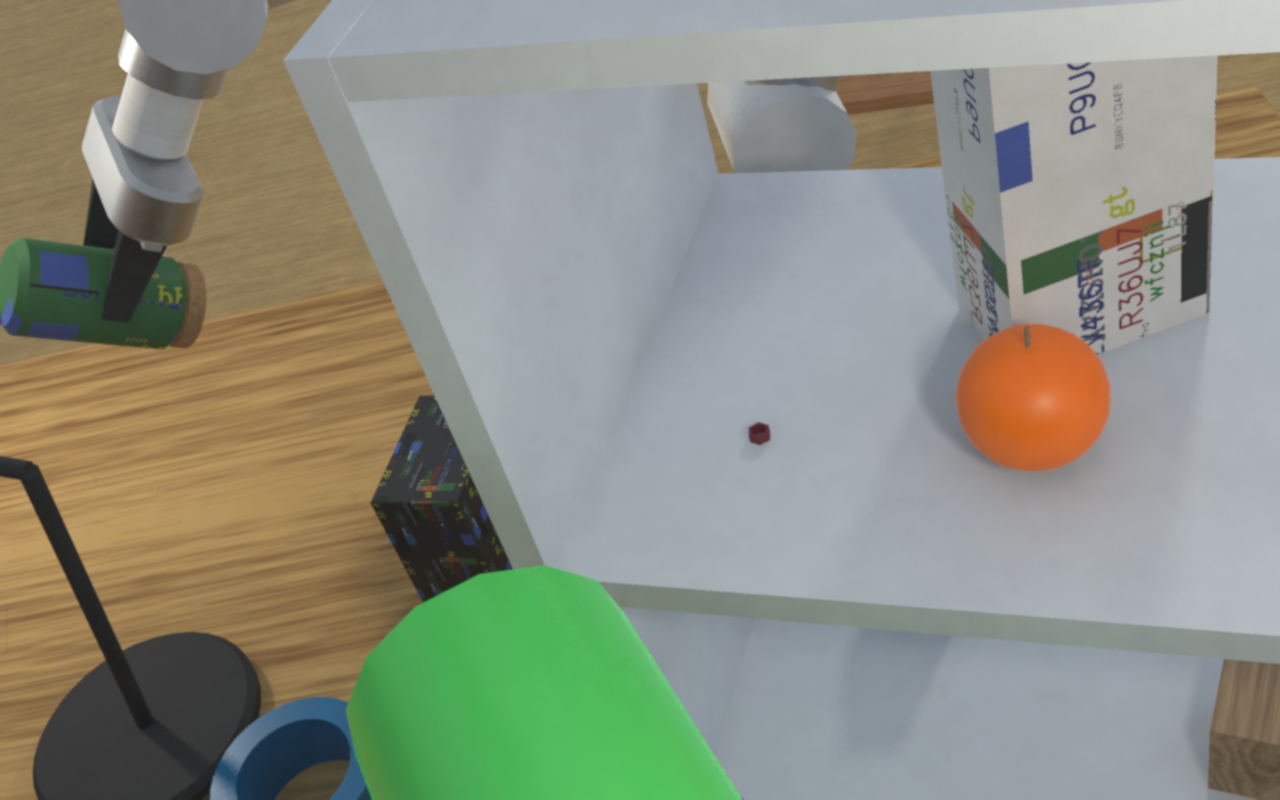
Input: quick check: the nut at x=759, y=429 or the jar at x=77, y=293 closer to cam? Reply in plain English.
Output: It's the nut.
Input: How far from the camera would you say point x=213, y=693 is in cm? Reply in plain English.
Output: 102.1 cm from the camera.
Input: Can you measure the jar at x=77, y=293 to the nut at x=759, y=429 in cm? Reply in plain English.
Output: They're about 55.9 cm apart.
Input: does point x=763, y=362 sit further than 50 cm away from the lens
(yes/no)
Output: Yes.
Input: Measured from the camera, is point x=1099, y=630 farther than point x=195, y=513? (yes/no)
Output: No.
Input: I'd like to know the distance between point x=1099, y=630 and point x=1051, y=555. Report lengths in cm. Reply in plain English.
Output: Approximately 3.9 cm.
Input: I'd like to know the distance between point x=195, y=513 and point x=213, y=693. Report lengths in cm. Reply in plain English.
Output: It comes to 21.8 cm.
